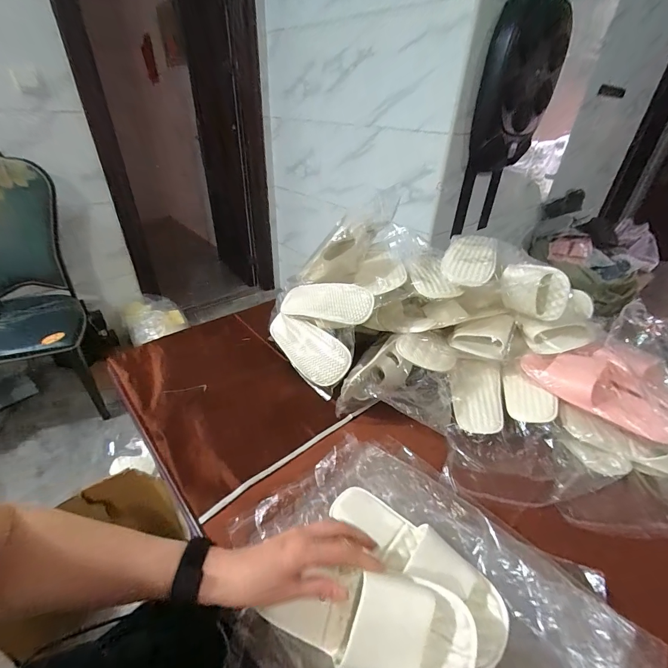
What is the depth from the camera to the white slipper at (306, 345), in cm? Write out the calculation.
Opposite edges: (271, 321), (344, 376)
Physical size across the line of sight ≈ 20.4 cm
Size in pixels = √((344 - 271)² + (376 - 321)²) = 91 px
Focal length ≈ 330 px
Distance from the camera = focal length × physical size / size in pixels = 330 × 20.4 / 91 = 74.0 cm
